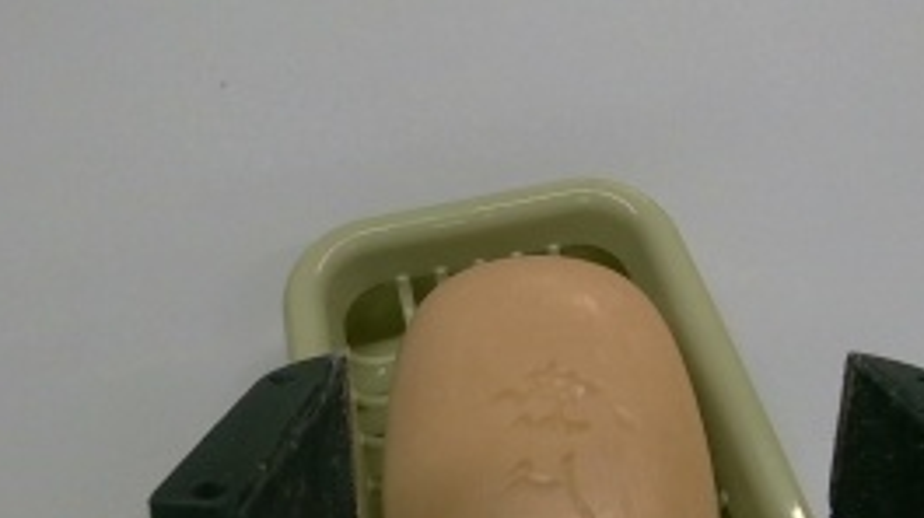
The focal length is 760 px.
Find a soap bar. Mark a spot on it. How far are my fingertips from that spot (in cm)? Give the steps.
Where the fingertips would meet: pixel (579, 411), depth ≈ 11.4 cm
Soap bar: pixel (547, 491), depth ≈ 12.0 cm
Ahead = object depth - fingertip depth = 12.0 - 11.4 = 0.6 cm
Right of the fingertips ≈ -0.4 cm
Down from the fingertips ≈ 1.3 cm
Distance = sqrt(ahead^2 + right^2 + down^2) = sqrt(0.6^2 + (-0.4)^2 + 1.3^2) = 1.5 cm
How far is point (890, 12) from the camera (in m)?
0.248
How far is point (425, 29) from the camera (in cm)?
24.1
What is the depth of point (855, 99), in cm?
22.9
